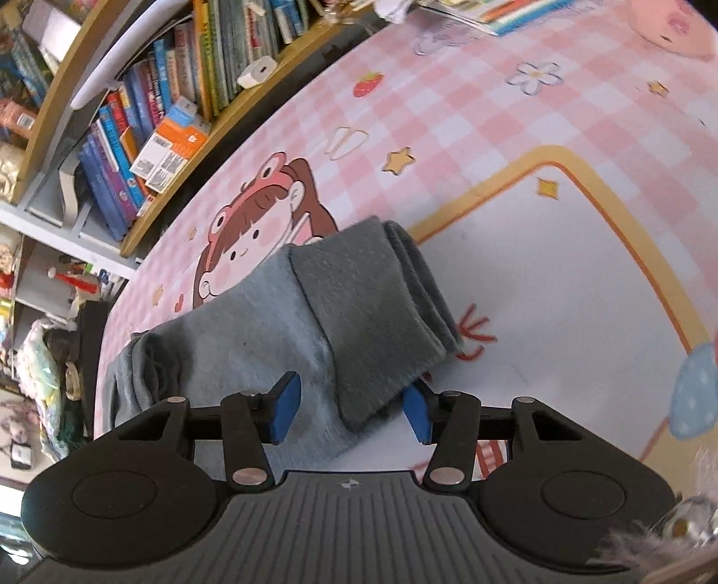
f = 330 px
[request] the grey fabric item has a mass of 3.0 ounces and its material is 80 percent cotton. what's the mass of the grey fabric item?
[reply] 3.0 ounces
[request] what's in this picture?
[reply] a black gripper with blue-tipped fingers is held over a folded grey piece of fabric on a pink checked surface with cartoon drawings.
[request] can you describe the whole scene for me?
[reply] a folded grey cloth item lies on a pink and white checked surface decorated with a cartoon girl, stars and a strawberry. a black gripper with blue fingertips reaches in from the bottom of the view. off to the upper left there are shelves filled with books and assorted clutter.
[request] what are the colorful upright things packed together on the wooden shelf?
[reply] books
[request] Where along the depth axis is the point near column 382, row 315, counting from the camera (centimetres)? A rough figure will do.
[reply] Approx. 12 cm
